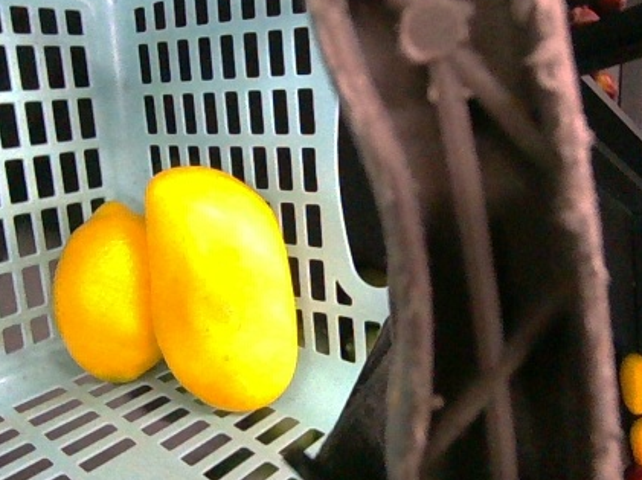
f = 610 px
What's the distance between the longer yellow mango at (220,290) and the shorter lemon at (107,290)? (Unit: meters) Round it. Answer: Around 0.05 m
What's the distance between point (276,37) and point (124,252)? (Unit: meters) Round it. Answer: Around 0.12 m
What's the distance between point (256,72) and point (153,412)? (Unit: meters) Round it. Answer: Around 0.16 m
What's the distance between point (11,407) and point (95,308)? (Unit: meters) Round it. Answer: Around 0.06 m
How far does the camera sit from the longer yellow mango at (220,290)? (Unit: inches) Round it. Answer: Around 11 in
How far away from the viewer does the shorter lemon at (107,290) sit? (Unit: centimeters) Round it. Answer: Around 28 cm
